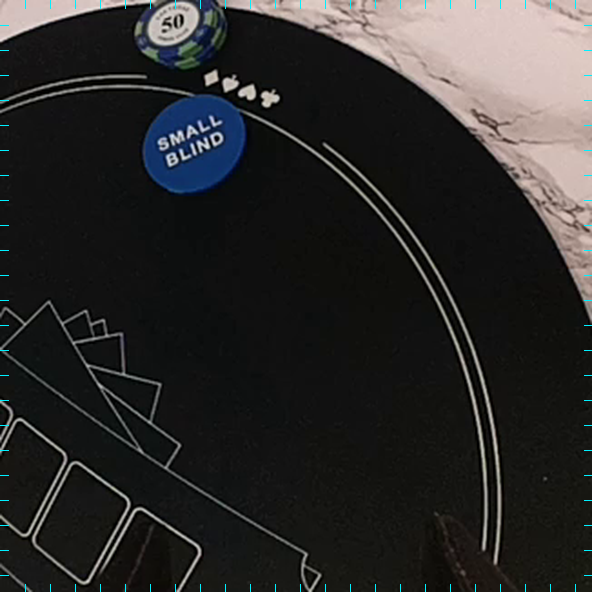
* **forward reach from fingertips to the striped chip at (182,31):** 233mm
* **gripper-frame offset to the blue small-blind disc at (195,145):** left: 42mm, up: 3mm, forward: 203mm
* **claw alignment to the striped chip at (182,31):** left: 50mm, up: 51mm
